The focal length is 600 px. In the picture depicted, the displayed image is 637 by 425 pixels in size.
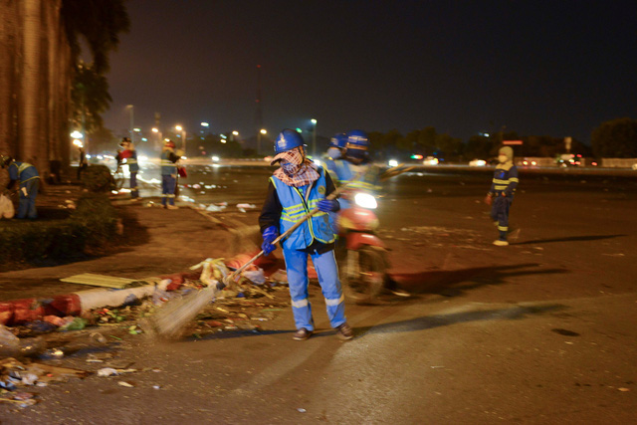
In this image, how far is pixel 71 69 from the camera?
34656 mm

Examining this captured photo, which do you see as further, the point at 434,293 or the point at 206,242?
the point at 206,242

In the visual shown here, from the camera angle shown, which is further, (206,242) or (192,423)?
(206,242)

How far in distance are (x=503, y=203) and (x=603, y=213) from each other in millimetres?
8196

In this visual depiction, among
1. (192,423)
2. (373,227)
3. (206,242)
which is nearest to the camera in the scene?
(192,423)

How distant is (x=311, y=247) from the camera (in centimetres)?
542

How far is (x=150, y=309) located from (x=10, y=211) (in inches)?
258

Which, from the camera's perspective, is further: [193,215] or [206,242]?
[193,215]

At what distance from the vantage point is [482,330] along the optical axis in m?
5.88

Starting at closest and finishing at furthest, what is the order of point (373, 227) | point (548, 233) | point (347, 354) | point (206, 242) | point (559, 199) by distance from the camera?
point (347, 354) < point (373, 227) < point (206, 242) < point (548, 233) < point (559, 199)

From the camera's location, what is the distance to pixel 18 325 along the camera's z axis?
18.8ft

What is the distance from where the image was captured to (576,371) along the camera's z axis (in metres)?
4.79

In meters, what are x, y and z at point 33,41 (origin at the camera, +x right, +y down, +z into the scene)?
(-9.01, -5.41, 18.95)

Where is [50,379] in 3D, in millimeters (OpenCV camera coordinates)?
(-1944, 1212, 4348)

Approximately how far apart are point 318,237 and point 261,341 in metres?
1.09

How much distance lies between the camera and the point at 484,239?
12172 mm

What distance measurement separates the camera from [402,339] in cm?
556

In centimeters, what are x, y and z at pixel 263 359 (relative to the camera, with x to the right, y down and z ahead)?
(-46, 122, 497)

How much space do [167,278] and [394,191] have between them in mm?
20249

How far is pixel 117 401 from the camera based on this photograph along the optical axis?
402 cm

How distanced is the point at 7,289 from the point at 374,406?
192 inches

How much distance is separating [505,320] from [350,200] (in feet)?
7.10

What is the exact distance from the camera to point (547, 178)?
41.7 meters
